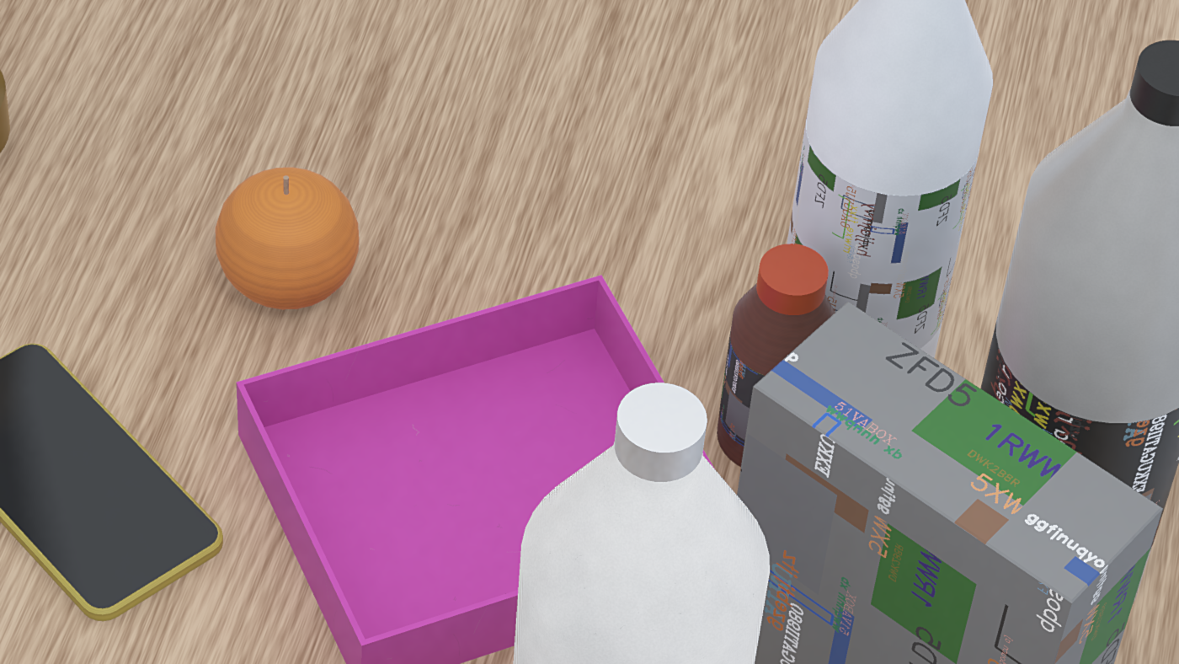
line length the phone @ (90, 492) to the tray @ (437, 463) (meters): 0.16
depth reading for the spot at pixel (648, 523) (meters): 1.08
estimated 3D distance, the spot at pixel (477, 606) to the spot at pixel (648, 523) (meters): 0.28
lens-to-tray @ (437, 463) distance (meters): 1.45
